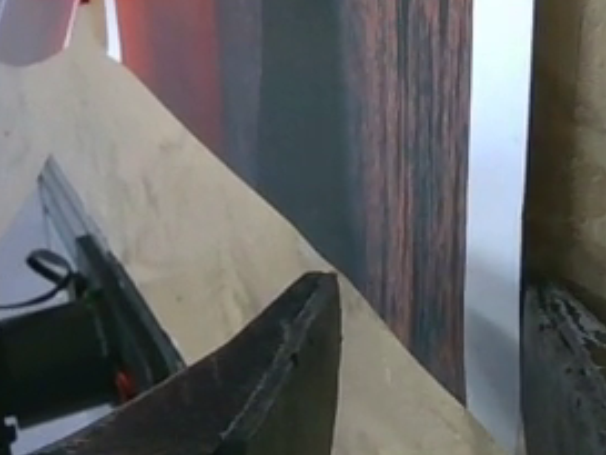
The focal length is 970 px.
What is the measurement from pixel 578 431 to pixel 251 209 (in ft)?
0.678

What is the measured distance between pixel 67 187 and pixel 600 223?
1.929 feet

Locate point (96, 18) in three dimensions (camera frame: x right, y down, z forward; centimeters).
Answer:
(-8.8, -9.1, 42.7)

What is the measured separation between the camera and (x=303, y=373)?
0.104 metres

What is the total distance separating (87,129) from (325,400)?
468 millimetres

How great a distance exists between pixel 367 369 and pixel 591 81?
0.118m

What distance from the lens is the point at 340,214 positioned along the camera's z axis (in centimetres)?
21.1

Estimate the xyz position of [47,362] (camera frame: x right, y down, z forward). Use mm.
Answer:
(-133, 70, 544)

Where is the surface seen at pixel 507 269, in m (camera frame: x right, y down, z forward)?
(0.031, 0.006, 0.144)

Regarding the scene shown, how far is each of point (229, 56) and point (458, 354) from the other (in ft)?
0.409

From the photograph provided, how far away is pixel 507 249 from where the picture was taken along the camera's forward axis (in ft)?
0.471

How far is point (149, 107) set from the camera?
15.18 inches

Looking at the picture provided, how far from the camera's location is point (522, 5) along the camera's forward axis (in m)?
0.127

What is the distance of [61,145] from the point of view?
67.2 cm

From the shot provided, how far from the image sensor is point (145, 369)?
504mm

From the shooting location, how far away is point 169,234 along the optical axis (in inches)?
15.84

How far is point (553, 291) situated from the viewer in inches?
5.00
